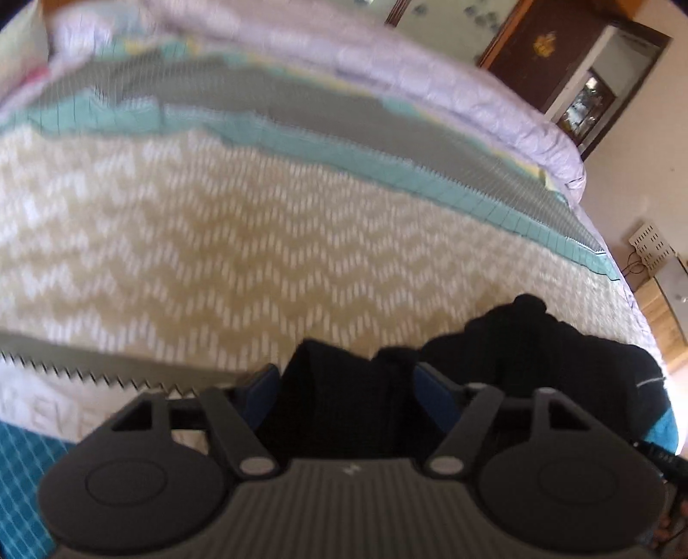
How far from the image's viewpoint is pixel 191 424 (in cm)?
8.1

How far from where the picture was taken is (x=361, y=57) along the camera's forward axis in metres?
0.765

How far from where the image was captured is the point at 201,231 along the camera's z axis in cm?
25.7

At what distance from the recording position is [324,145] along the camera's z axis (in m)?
0.433

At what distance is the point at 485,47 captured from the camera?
1.582 meters

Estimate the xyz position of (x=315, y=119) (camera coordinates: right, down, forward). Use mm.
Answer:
(-61, -294, 479)

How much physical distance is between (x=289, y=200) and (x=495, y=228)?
347mm

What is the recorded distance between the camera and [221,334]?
0.214 m

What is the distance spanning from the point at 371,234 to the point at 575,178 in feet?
4.049

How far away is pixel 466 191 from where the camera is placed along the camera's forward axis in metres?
0.527

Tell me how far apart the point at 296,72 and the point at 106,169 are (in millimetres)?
546

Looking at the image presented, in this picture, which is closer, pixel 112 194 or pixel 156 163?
pixel 112 194

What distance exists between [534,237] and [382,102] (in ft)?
1.544

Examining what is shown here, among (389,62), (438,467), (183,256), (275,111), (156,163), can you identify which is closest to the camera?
(438,467)

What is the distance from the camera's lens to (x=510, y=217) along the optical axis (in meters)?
0.546

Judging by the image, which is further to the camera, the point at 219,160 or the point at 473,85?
the point at 473,85

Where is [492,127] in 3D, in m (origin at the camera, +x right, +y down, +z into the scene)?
(0.492, -0.584, 0.932)

